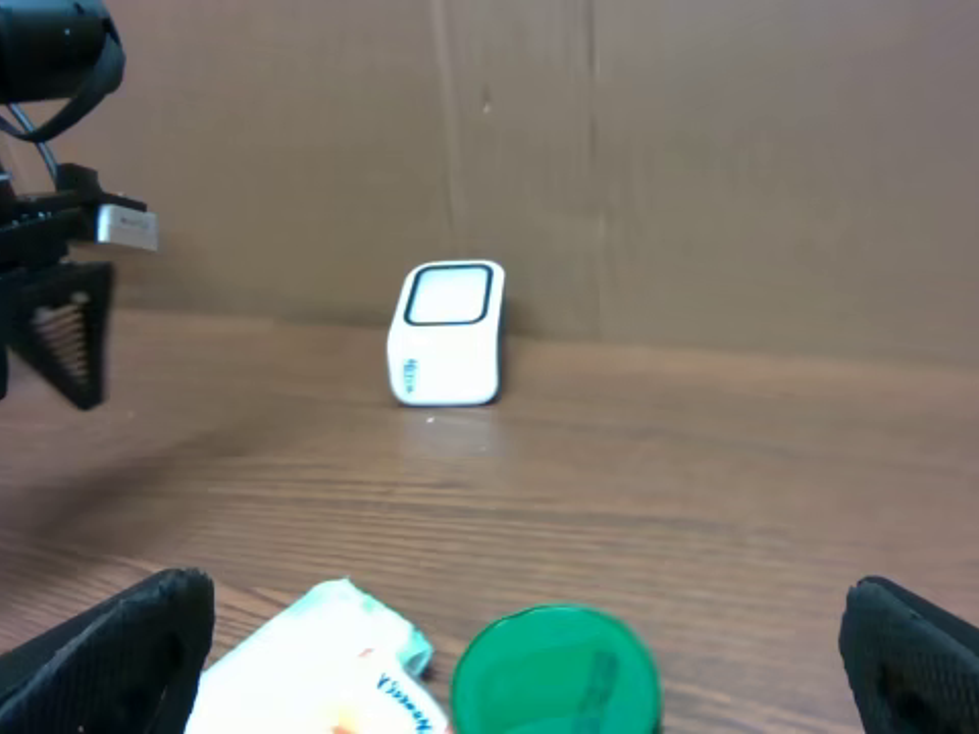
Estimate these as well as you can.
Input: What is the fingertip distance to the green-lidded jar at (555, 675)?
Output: 129 mm
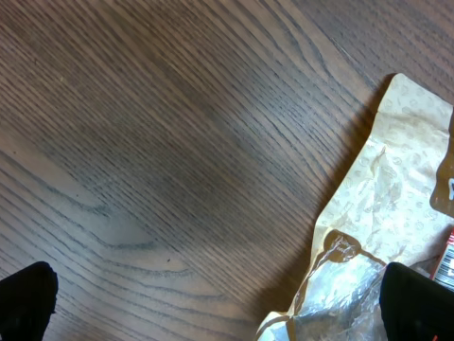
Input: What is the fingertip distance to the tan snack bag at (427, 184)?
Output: 144 mm
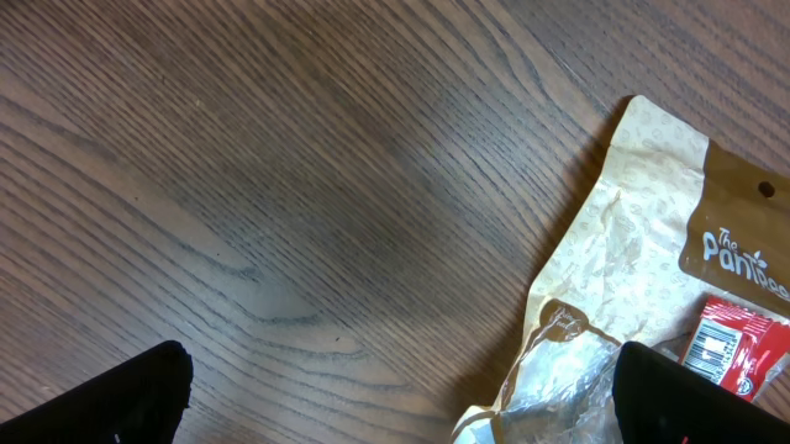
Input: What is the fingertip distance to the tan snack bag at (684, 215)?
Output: 149 mm
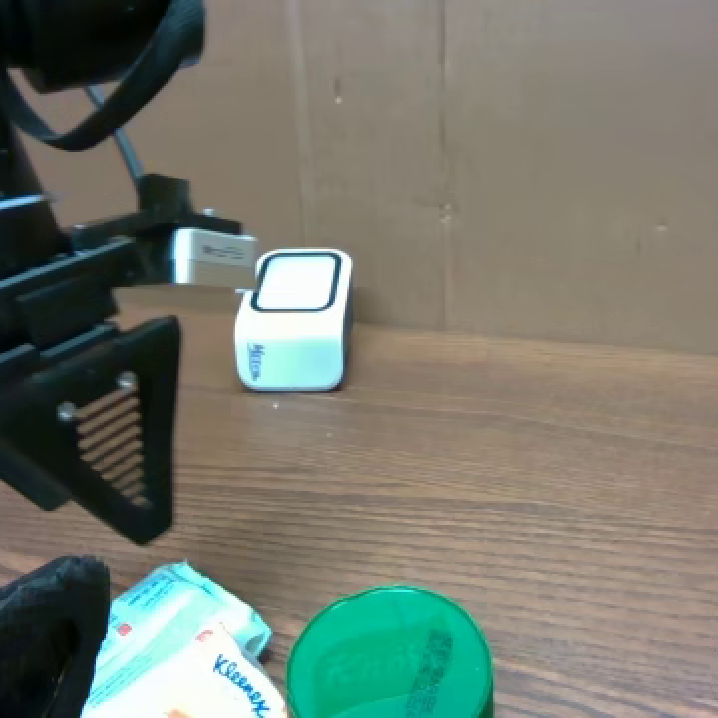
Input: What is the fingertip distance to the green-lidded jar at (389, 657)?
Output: 128 mm
